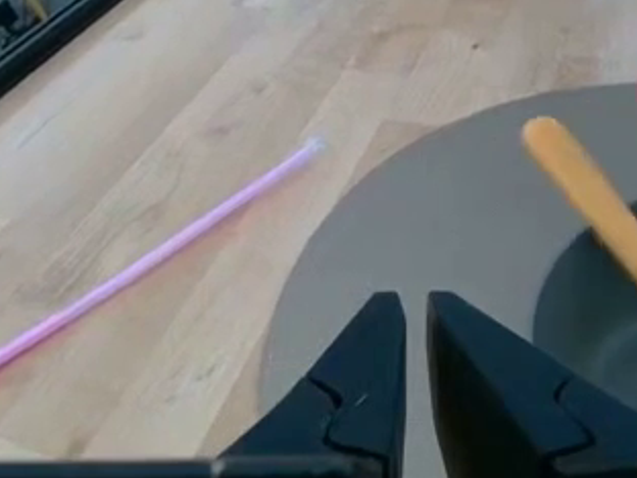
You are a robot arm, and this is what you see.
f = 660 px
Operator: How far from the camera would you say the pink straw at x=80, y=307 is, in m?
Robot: 0.342 m
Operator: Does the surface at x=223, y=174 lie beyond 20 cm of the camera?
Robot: yes
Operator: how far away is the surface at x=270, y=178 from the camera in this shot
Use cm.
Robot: 38.5 cm
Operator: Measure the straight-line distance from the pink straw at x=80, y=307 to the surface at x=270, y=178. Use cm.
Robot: 12.3 cm
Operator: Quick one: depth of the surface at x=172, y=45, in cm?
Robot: 52.3 cm
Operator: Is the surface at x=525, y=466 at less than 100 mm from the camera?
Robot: yes
